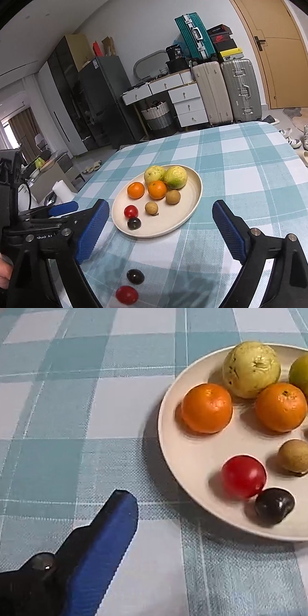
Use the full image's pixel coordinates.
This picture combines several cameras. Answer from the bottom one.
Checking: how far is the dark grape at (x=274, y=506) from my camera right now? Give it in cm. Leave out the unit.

19.7

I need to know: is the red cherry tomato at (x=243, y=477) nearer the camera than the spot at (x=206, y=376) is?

Yes.

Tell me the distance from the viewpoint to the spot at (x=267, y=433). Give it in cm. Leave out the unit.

25.5

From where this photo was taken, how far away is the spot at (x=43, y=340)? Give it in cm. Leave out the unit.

37.1

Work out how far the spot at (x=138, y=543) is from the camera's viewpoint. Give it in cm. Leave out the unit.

22.0

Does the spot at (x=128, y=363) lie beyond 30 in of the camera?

No.

